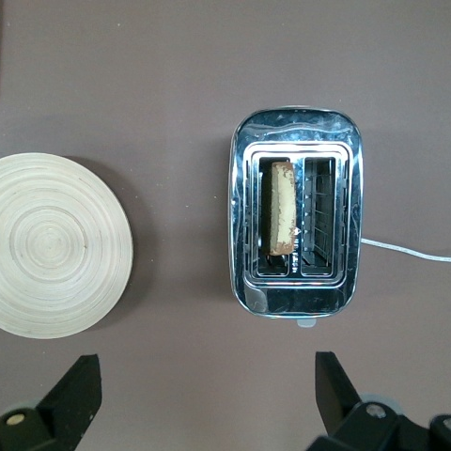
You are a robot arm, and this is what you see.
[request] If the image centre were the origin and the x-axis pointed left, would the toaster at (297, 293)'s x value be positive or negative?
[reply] Negative.
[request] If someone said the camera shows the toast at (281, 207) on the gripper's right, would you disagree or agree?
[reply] Agree.
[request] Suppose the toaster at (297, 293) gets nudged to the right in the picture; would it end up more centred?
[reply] No.
